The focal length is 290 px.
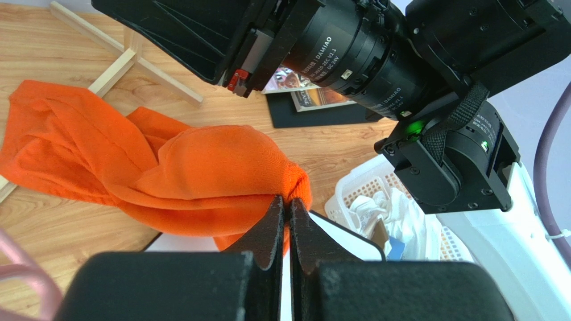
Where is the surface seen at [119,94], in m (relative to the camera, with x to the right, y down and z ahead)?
(-0.289, -0.117, 0.489)

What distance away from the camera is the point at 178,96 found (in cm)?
53.7

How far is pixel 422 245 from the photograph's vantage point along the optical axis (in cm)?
54.8

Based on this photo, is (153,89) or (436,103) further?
(153,89)

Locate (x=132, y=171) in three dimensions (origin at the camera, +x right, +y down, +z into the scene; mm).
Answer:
(-233, 12, 425)

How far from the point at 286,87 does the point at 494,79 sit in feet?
1.609

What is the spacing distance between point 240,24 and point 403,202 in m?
0.551

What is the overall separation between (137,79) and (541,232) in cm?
58.2

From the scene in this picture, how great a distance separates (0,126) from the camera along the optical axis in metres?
0.399

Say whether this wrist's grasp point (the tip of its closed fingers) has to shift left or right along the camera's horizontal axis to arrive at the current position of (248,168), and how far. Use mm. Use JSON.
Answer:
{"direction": "left", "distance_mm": 21}

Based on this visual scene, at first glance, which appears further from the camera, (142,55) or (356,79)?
(142,55)

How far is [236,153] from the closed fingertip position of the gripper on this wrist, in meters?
0.040

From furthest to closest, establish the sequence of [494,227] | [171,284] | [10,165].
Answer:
[10,165]
[494,227]
[171,284]

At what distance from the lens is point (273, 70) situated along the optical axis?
0.556 feet

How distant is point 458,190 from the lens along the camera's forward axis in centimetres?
18.9

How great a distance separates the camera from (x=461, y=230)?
0.743 ft

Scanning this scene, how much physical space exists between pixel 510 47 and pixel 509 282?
0.198 metres

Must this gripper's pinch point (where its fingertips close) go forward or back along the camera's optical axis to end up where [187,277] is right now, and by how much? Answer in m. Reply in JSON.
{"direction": "back", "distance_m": 0.117}

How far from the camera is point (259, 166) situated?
0.153m

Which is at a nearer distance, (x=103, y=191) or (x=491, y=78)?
(x=491, y=78)

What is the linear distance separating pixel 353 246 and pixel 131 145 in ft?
1.184

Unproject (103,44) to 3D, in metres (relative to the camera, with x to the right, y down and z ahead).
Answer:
(-0.319, -0.204, 0.490)

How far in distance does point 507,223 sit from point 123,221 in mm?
471

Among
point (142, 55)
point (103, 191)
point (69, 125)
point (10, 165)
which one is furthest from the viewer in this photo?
point (142, 55)

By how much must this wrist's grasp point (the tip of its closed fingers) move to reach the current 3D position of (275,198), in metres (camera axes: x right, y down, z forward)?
(-0.006, -0.002, -0.012)

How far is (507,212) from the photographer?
0.198m

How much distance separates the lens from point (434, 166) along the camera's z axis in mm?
181
